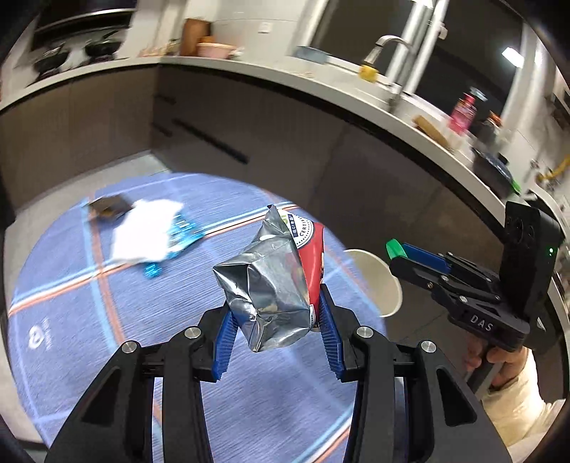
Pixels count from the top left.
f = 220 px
The distance between the lens and the white wrapper near (146, 231) is 9.8 in.
From the dark scrap near (108, 206) to the white wrapper near (146, 231) it is 3.1 in.
Of the two, the dark scrap near (108, 206) and the bin near (377, 281), the one nearest the camera is the dark scrap.
Comparing the blue wrapper near (178, 238) with the point at (401, 101), the nearer to the camera is the blue wrapper near (178, 238).
In terms of distance to the camera, between the crumpled nut packet near (274, 274) and the point at (120, 243) the larger belongs to the point at (120, 243).
In camera coordinates, the point at (298, 169) has a depth of 29.1 in.
